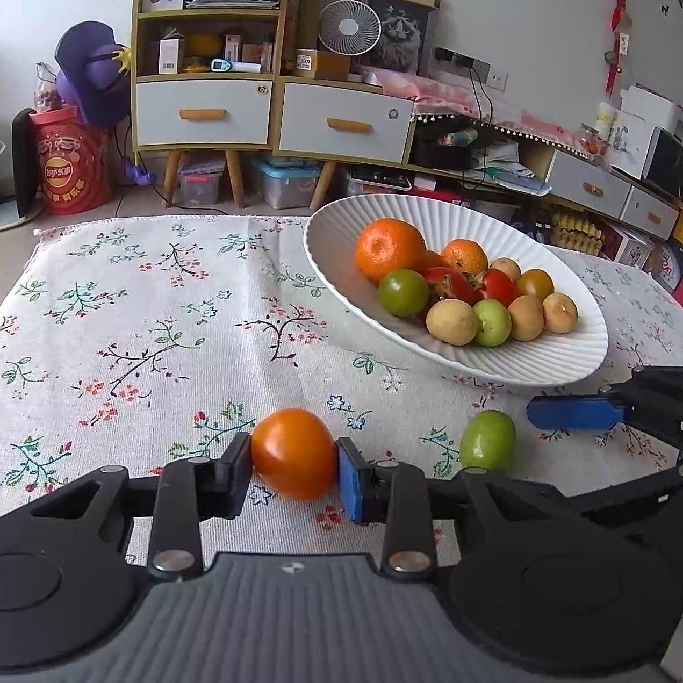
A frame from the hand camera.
Q1. Looking at the orange tomato located at column 294, row 455, how wide is it? Answer in a sentence.
A1. Edge to edge, the orange tomato located at column 294, row 455 spans 1.1 inches.

Q2. Report the depth value at the white ribbed plate. Answer in a sentence.
A2. Measured from the camera, the white ribbed plate is 7.4 inches away.

Q3. Would you say the red bucket or the orange tomato located at column 294, row 455 is farther from the camera? Answer in a sentence.
A3. When the red bucket and the orange tomato located at column 294, row 455 are compared by camera distance, the farther is the red bucket.

Q4. What depth would a depth sensor at the camera report for the orange fruit located at column 389, row 245? Answer in a sentence.
A4. The estimated depth of the orange fruit located at column 389, row 245 from the camera is 8.3 inches.

